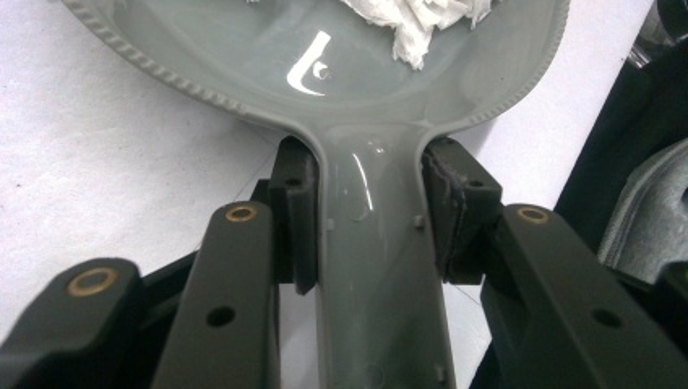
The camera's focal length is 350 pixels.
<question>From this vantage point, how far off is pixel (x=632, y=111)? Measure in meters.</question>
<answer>I'd estimate 0.273 m.</answer>
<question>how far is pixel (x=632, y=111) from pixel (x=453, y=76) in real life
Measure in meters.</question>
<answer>0.241 m</answer>
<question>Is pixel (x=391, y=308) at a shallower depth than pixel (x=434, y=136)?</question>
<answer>yes</answer>
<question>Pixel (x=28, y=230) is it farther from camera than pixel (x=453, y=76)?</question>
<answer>no</answer>
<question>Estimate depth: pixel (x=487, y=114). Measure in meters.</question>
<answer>The camera is 0.105 m from pixel (x=487, y=114).</answer>
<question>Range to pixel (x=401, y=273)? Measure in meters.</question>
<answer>Around 0.083 m.</answer>
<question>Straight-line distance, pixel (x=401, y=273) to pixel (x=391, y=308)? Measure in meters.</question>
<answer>Straight line: 0.008 m.</answer>
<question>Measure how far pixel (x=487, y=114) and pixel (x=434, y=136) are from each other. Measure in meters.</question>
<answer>Just about 0.019 m.</answer>
